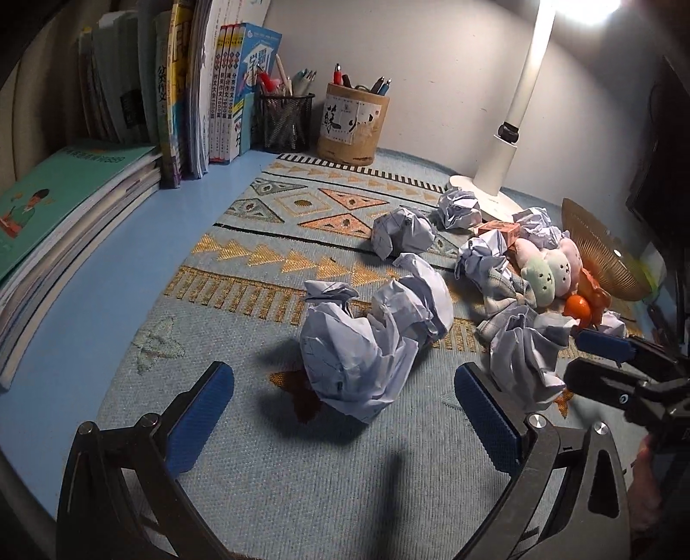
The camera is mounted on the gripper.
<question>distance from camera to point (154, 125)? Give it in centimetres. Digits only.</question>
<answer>20.5</answer>
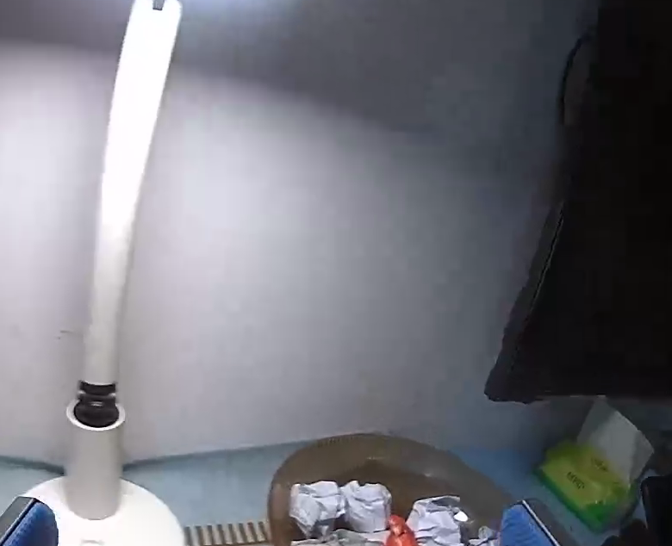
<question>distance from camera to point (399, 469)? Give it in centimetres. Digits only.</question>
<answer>53.5</answer>
